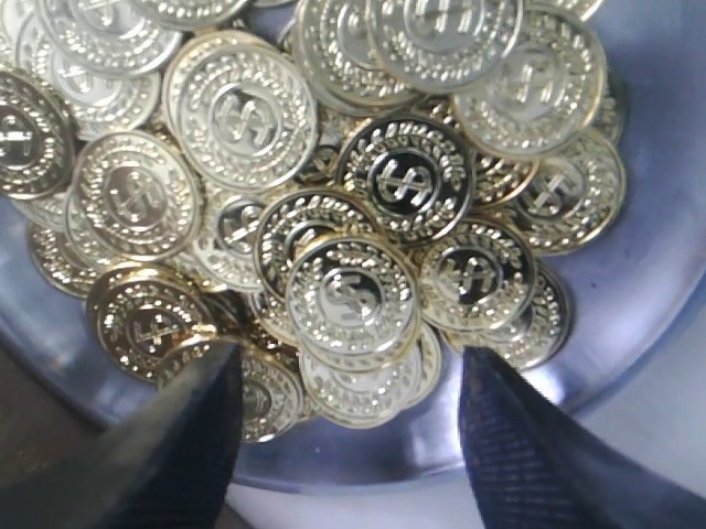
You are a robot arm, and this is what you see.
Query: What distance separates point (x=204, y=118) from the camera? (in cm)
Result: 13.2cm.
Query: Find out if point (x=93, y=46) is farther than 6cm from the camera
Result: yes
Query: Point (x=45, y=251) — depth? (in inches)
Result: Around 5.9in.
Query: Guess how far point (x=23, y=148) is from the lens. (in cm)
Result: Looks like 13.7cm.
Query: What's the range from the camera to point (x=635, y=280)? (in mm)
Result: I'd say 137mm.
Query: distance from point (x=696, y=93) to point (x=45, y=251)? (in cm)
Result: Approximately 16.7cm.
